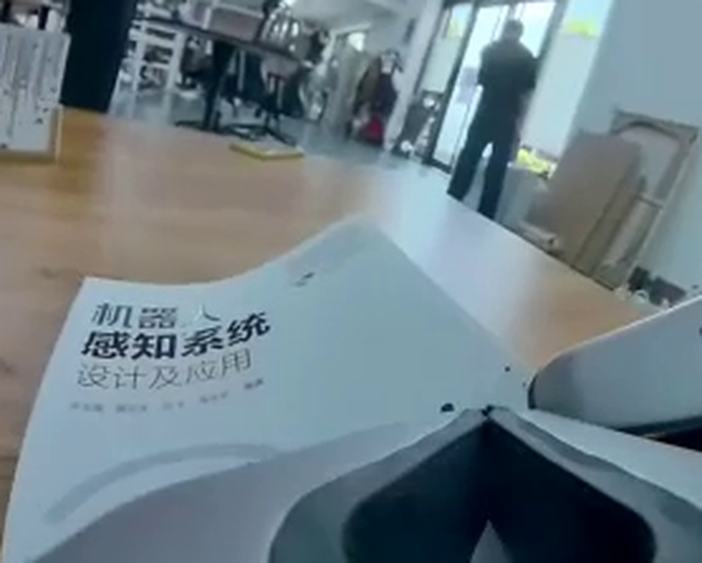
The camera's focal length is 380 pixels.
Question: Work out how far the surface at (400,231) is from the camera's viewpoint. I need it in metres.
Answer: about 0.498 metres

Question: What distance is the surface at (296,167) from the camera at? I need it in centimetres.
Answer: about 69.3 centimetres

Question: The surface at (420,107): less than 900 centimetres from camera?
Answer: yes

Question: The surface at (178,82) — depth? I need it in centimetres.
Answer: about 445.5 centimetres

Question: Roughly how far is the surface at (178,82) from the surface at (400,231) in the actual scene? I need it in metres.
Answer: about 5.129 metres

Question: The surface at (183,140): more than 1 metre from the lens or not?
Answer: no

